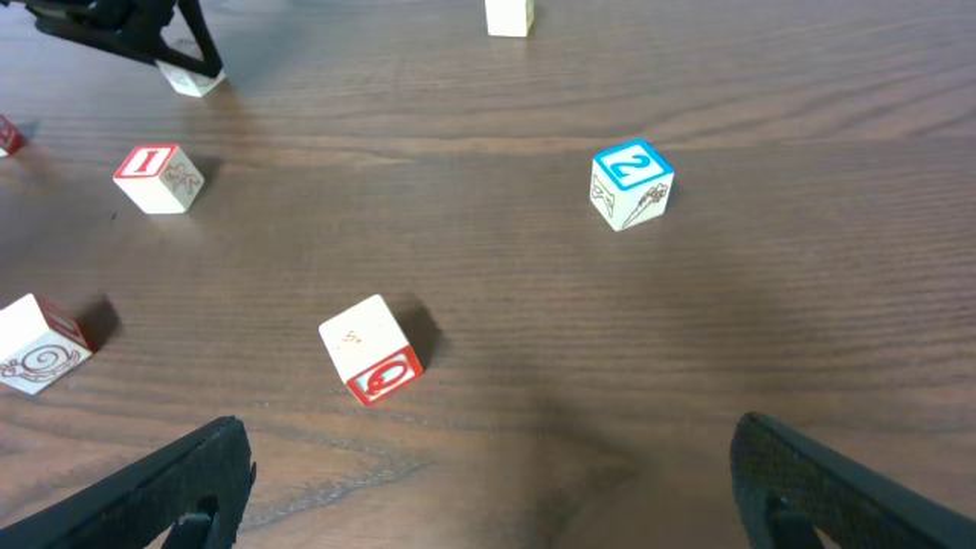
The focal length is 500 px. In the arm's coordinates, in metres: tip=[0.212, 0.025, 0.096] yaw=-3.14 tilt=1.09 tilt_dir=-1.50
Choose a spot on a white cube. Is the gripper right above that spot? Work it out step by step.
White cube: at (632, 180)
Going straight down, the gripper lands at: (522, 546)
Error right in the image ~ 0.060 m
Error up in the image ~ 0.150 m
Image right, in the arm's axes = (cos(yaw), sin(yaw)) = (cos(-3.14), sin(-3.14)) = (-1.000, -0.002)
Image up, in the arm's axes = (-sin(yaw), cos(yaw)) = (0.002, -1.000)
Move = error right * image right + error up * image up = 0.060 * (-1.000, -0.002) + 0.150 * (0.002, -1.000) = (-0.060, -0.150) m
Goal = tip + move = (0.212, 0.025) + (-0.060, -0.150) = (0.152, -0.125) m
Length of the move = sqrt((-0.060)**2 + (-0.150)**2) = 0.162 m
Lined up (within 0.02 m)? 0.162 >= 0.02, so no
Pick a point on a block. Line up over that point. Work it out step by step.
Block: at (368, 345)
Going straight down, the gripper lands at: (522, 546)
Error right in the image ~ -0.059 m
Error up in the image ~ 0.071 m
Image right, in the arm's axes = (cos(yaw), sin(yaw)) = (cos(-3.14), sin(-3.14)) = (-1.000, -0.002)
Image up, in the arm's axes = (-sin(yaw), cos(yaw)) = (0.002, -1.000)
Move = error right * image right + error up * image up = -0.059 * (-1.000, -0.002) + 0.071 * (0.002, -1.000) = (0.059, -0.071) m
Goal = tip + move = (0.212, 0.025) + (0.059, -0.071) = (0.271, -0.046) m
Length of the move = sqrt(0.059**2 + (-0.071)**2) = 0.092 m
Already lined up (within 0.02 m)? 0.092 >= 0.02, so no
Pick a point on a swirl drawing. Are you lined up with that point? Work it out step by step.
Swirl drawing: at (49, 360)
Going straight down, the gripper lands at: (522, 546)
Error right in the image ~ -0.221 m
Error up in the image ~ 0.077 m
Image right, in the arm's axes = (cos(yaw), sin(yaw)) = (cos(-3.14), sin(-3.14)) = (-1.000, -0.002)
Image up, in the arm's axes = (-sin(yaw), cos(yaw)) = (0.002, -1.000)
Move = error right * image right + error up * image up = -0.221 * (-1.000, -0.002) + 0.077 * (0.002, -1.000) = (0.221, -0.077) m
Goal = tip + move = (0.212, 0.025) + (0.221, -0.077) = (0.433, -0.052) m
Length of the move = sqrt(0.221**2 + (-0.077)**2) = 0.234 m
Lined up (within 0.02 m)? 0.234 >= 0.02, so no
